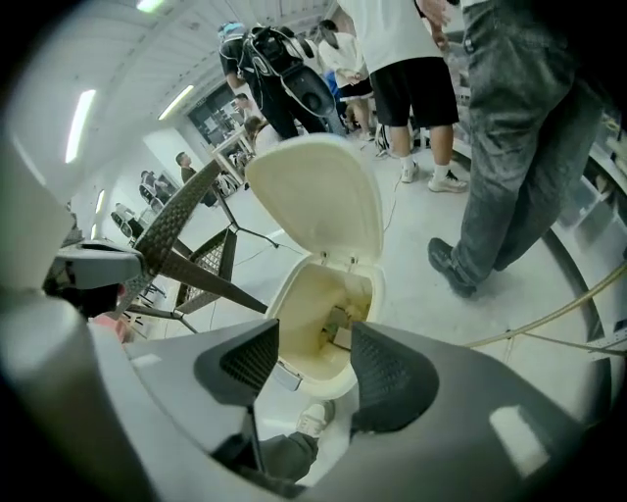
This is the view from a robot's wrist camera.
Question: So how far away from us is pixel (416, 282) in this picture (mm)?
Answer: 567

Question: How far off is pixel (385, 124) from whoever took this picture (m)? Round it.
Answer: 0.72

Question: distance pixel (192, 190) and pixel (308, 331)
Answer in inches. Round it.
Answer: 23

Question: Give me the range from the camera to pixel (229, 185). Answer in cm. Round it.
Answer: 236

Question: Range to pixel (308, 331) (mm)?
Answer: 433

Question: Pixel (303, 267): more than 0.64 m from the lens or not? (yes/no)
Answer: No

